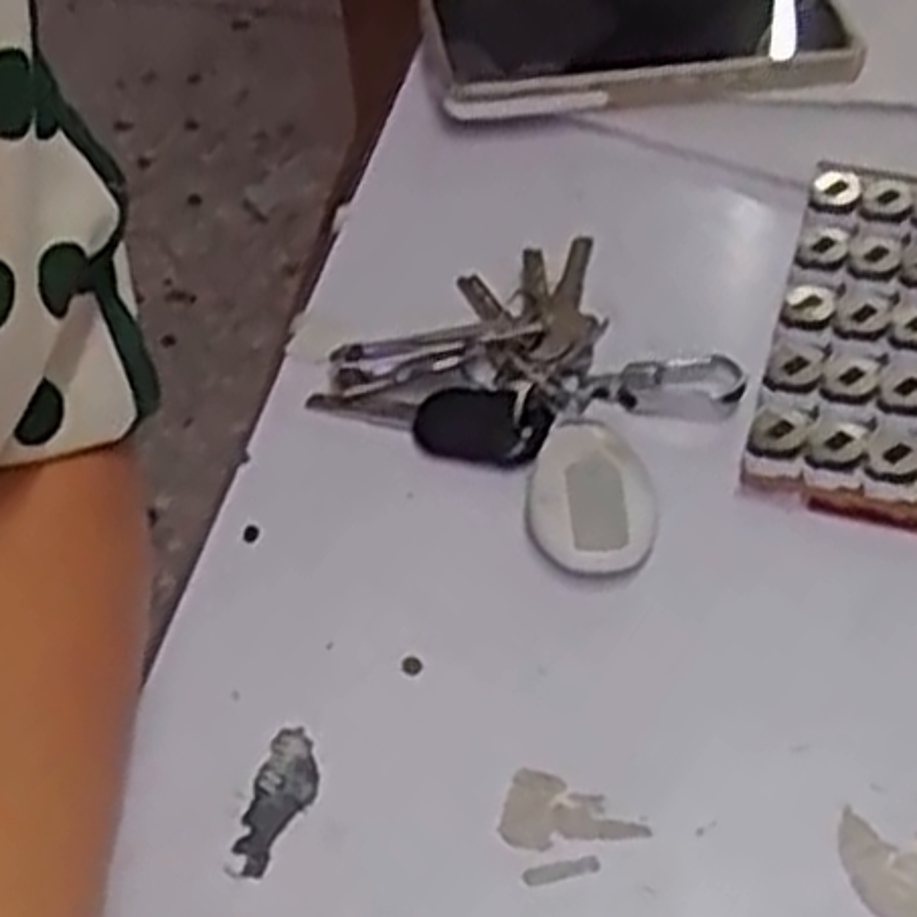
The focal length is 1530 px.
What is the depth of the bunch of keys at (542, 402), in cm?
50.2
